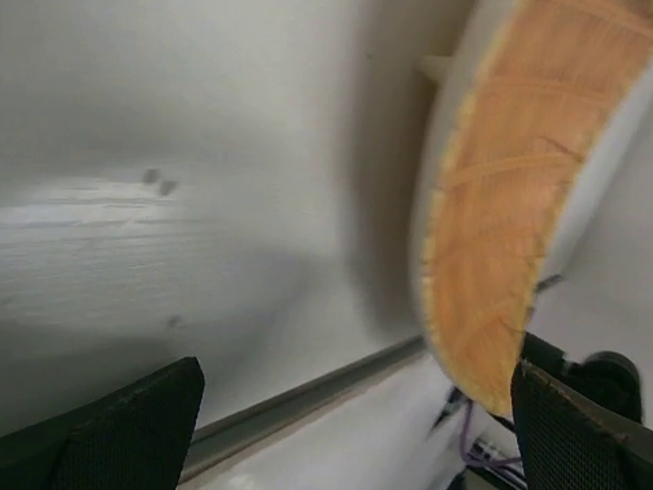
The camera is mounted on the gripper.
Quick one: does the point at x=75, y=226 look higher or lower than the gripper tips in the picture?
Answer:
higher
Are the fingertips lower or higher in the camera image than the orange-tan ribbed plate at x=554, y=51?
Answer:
lower
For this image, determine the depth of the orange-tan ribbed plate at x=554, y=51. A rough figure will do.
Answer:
0.22 m
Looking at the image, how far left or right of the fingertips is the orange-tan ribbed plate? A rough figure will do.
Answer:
right: 0.08 m
